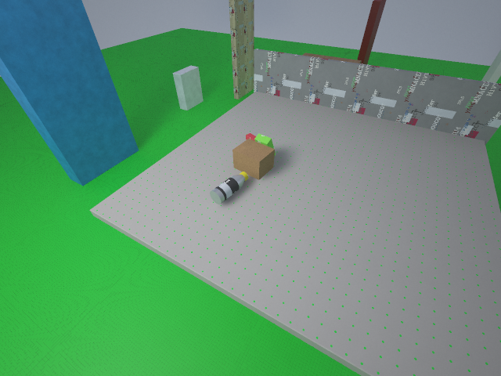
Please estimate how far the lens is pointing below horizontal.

43°

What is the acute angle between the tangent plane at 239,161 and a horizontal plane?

90°

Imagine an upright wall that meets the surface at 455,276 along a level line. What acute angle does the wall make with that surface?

90°

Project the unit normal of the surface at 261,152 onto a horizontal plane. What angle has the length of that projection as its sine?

0°

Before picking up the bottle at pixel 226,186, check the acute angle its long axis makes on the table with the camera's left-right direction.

50°

